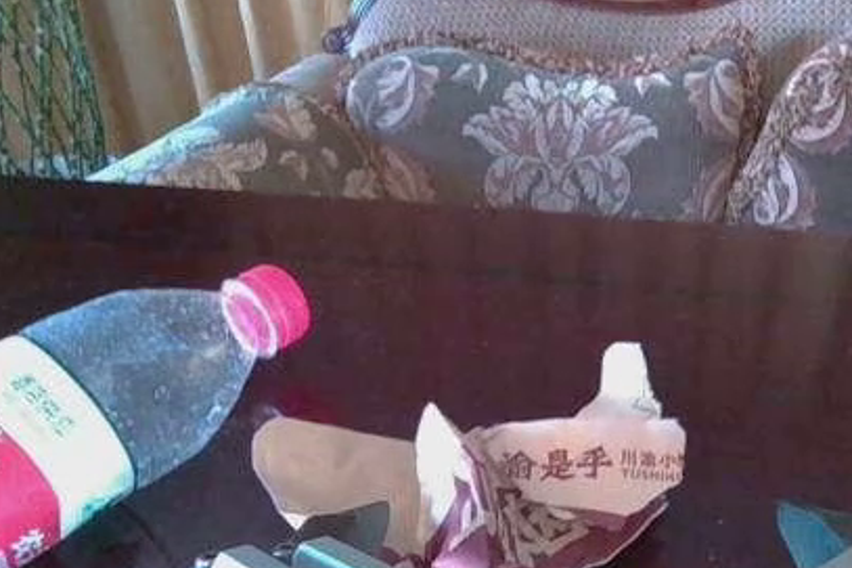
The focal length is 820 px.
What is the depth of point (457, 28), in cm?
149.6
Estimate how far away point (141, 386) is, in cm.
25.8
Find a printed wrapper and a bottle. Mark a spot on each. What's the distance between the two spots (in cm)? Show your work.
Printed wrapper: at (524, 501), depth: about 24.6 cm
Bottle: at (21, 437), depth: about 23.0 cm
Gap across the image: about 14.3 cm
Depth gap = 24.6 - 23.0 = 1.6 cm
Total distance = sqrt(gap across the image^2 + depth gap^2) = sqrt(14.3^2 + 1.6^2) = 14.4 cm
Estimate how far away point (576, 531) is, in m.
0.246
